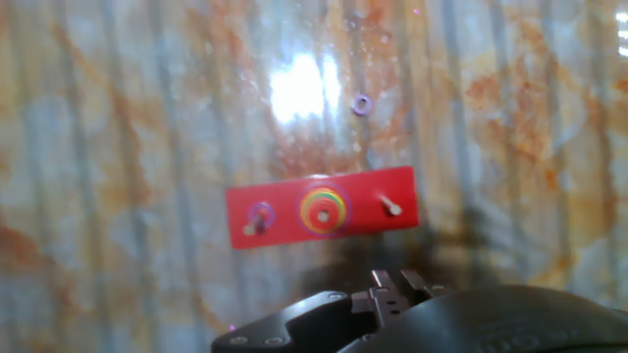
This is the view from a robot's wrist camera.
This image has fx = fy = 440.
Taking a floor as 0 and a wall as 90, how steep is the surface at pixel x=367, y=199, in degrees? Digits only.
3
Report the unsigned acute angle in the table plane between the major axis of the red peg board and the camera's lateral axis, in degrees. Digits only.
7
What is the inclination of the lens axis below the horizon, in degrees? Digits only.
86
